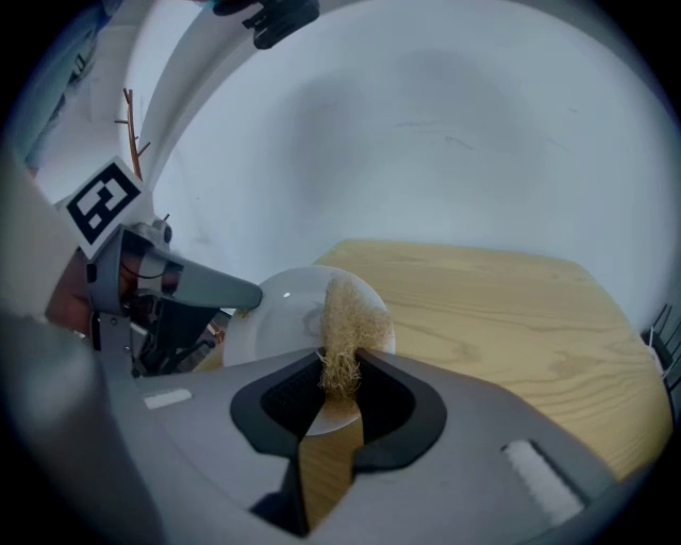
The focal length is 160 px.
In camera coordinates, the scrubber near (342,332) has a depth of 0.102 m.
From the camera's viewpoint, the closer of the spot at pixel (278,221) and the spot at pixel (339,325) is the spot at pixel (339,325).
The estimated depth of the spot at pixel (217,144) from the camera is 0.371 m.
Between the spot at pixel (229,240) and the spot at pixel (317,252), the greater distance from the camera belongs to the spot at pixel (229,240).
